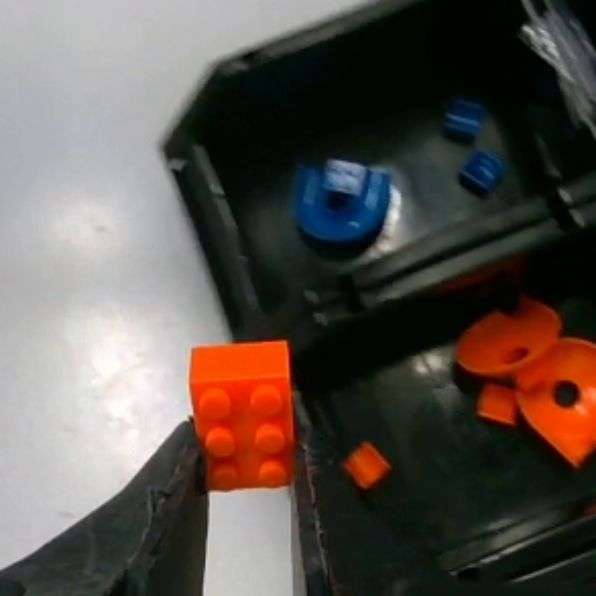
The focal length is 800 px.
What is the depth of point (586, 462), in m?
0.366
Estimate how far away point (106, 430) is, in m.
0.402
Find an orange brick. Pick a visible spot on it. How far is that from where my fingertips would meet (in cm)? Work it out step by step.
Where the fingertips would meet: pixel (249, 443), depth ≈ 14.9 cm
Orange brick: pixel (245, 415), depth ≈ 13.9 cm
Ahead = object depth - fingertip depth = 13.9 - 14.9 = -1.0 cm
Right of the fingertips ≈ 0.0 cm
Down from the fingertips ≈ -0.6 cm
Distance = √(ahead² + right² + down²) = √((-1.0)² + 0.0² + (-0.6)²) = 1.2 cm
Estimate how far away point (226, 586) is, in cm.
37.9
